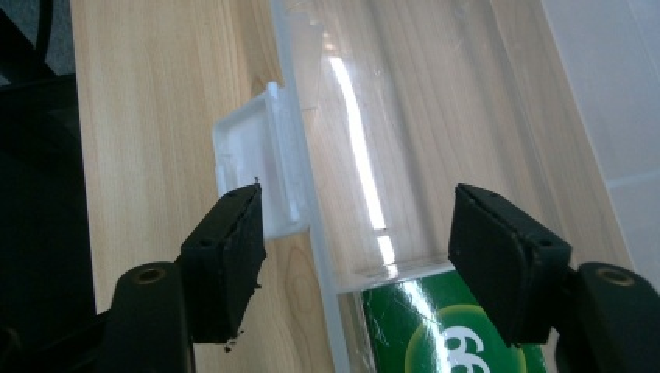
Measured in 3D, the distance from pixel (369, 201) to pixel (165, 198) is 14.0 cm.
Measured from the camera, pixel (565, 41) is 27.9 cm away.
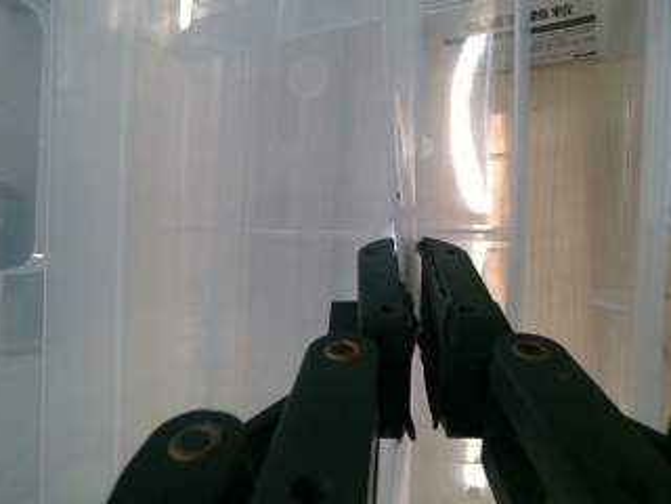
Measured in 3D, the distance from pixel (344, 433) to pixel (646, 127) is 14.8 cm.
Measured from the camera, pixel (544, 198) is 24.6 cm away.
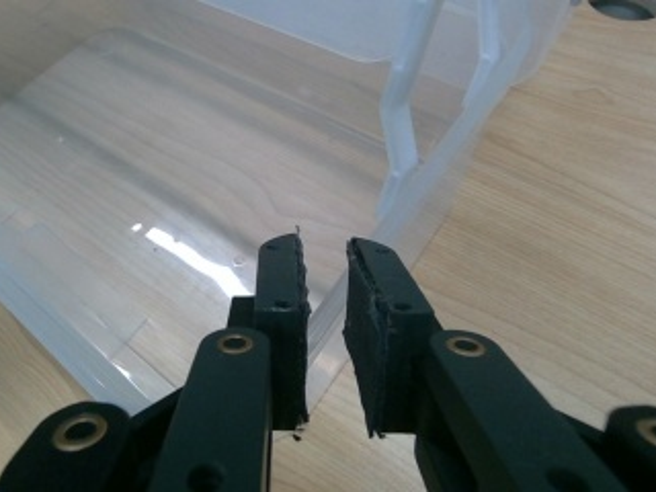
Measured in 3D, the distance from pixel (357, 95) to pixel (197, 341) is 18.1 cm.
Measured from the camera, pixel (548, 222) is 23.7 cm away.
